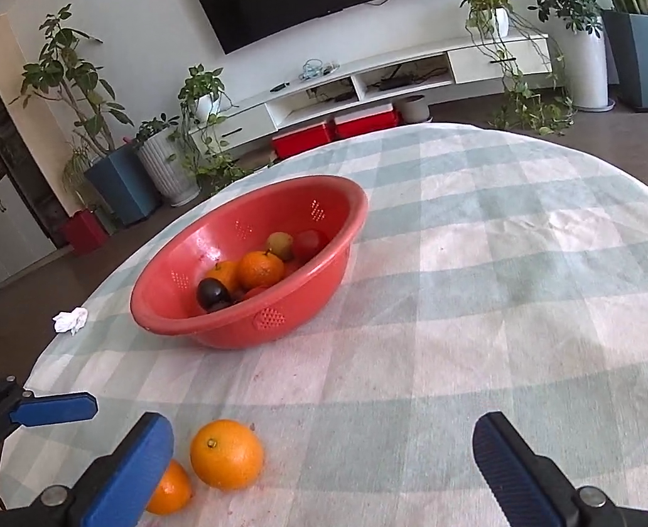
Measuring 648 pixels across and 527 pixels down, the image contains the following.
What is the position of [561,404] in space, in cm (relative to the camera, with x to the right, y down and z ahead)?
(11.5, 6.4, 15.1)

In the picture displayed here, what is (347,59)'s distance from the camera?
2.032m

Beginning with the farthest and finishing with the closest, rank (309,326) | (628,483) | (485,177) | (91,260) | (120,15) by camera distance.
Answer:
(91,260)
(120,15)
(485,177)
(309,326)
(628,483)

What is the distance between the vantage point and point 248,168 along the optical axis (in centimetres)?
227.1

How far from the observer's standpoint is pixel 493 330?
0.204m

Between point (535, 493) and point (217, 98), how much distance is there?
2377 millimetres

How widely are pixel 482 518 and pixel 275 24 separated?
2.346 meters

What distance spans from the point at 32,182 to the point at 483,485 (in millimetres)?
3622

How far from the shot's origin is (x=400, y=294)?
0.847 ft

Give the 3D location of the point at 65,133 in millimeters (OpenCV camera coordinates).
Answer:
(-2099, -1138, 2531)

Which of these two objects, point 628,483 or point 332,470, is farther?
point 332,470

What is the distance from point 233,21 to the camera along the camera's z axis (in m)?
1.907

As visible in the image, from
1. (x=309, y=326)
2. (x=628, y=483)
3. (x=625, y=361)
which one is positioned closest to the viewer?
(x=628, y=483)

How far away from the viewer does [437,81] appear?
5.789 ft

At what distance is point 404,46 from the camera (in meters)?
1.924

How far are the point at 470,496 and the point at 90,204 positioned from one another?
127.55 inches

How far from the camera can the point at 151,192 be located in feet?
8.211

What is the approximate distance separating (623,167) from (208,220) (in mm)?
1476

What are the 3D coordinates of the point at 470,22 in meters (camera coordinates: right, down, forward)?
(0.687, -1.172, 1.485)

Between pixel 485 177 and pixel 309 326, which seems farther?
pixel 485 177

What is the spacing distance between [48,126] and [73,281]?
1390mm

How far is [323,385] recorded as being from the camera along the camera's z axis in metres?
0.218

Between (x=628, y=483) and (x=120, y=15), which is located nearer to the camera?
(x=628, y=483)
